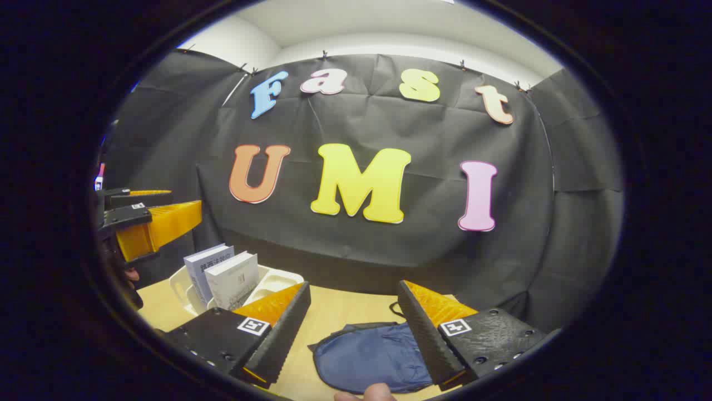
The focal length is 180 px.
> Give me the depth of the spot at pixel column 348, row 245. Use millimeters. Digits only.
715
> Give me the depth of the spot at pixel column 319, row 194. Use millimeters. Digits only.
724
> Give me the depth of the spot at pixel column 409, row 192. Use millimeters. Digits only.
675
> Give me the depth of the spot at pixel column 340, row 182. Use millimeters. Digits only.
707
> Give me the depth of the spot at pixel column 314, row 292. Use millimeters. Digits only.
729
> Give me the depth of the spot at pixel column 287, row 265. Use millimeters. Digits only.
755
